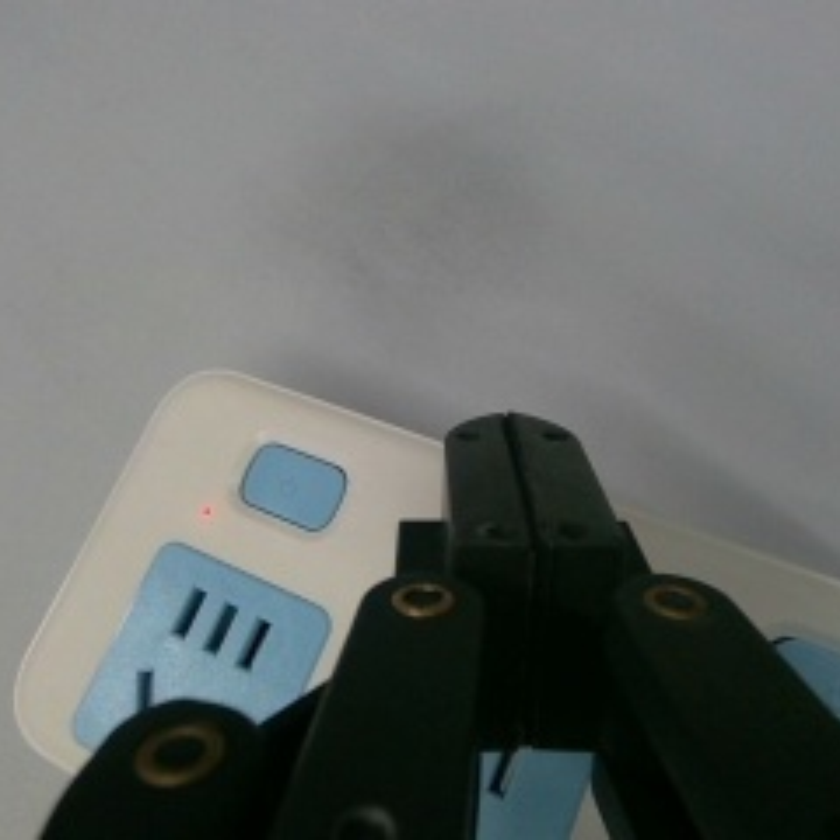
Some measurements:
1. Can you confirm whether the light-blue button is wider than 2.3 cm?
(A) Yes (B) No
B
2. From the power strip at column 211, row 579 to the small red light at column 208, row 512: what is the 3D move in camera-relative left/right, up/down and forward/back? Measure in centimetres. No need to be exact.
0 cm to the left, 1 cm up, 0 cm forward
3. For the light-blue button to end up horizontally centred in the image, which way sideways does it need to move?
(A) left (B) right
B
